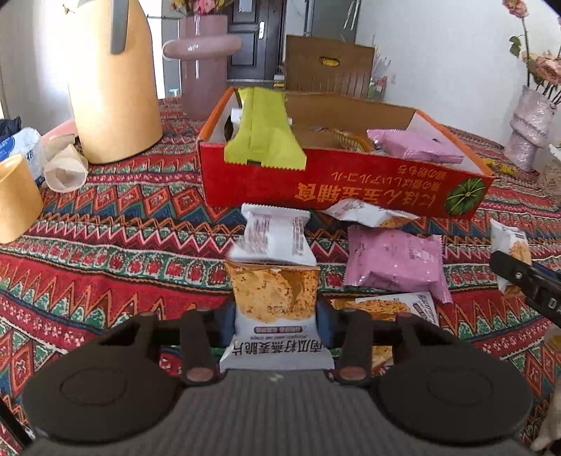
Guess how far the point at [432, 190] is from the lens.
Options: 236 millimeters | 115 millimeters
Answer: 236 millimeters
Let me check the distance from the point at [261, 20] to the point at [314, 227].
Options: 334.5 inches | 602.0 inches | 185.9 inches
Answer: 185.9 inches
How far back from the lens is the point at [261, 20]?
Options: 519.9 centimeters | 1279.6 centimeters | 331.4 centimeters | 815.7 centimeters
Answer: 331.4 centimeters
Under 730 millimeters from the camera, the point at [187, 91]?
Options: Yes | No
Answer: Yes
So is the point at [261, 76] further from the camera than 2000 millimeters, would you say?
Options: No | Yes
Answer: Yes
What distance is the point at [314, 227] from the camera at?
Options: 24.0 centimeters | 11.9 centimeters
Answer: 24.0 centimeters
